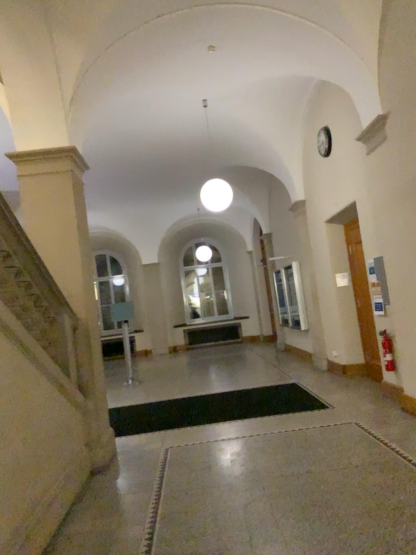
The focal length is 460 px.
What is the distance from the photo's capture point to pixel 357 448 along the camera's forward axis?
415 centimetres

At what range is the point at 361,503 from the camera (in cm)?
316

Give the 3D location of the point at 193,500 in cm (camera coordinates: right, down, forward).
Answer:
(-11, 174, 351)

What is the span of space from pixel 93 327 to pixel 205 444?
1695 mm

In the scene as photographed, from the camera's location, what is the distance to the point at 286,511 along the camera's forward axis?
316 centimetres

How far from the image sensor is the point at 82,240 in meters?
4.87

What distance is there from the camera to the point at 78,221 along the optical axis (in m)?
4.91

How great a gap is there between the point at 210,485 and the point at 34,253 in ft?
7.89

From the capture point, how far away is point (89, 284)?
16.0 feet

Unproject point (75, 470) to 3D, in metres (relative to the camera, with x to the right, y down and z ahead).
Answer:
(-1.14, 1.73, 4.03)

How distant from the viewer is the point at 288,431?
15.9 ft

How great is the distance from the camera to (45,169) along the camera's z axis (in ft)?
15.7

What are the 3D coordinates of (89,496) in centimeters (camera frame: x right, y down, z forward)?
(-98, 187, 384)

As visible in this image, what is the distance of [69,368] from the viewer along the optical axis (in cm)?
445

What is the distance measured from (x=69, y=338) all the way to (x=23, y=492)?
1.75 meters
